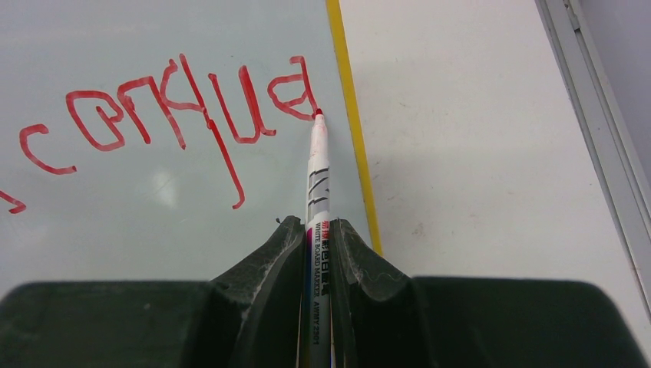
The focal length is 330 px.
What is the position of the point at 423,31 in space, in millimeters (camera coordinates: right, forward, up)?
(120, 397, 182)

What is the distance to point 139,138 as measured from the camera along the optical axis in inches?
6.11

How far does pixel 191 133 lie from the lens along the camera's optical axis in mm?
160

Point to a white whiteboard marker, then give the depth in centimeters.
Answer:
[317, 192], 13.7 centimeters

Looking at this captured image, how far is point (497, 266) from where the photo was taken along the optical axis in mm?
295

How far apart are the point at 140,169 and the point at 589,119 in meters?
0.442

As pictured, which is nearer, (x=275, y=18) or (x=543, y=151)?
(x=275, y=18)

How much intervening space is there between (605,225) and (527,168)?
0.083 meters

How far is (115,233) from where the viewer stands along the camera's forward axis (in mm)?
172

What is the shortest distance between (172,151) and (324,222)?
8.6 cm

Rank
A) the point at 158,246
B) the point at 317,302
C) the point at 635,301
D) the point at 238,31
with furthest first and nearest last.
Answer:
the point at 635,301 → the point at 158,246 → the point at 238,31 → the point at 317,302

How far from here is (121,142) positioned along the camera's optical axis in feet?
0.506

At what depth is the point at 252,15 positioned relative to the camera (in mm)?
144

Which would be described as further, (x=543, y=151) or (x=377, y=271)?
(x=543, y=151)

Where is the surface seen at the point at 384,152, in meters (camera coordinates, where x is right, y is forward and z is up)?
(0.063, 0.341, 0.032)

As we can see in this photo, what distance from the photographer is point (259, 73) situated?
0.510ft

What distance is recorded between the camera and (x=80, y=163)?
15.3 centimetres

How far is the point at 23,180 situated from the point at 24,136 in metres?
0.022
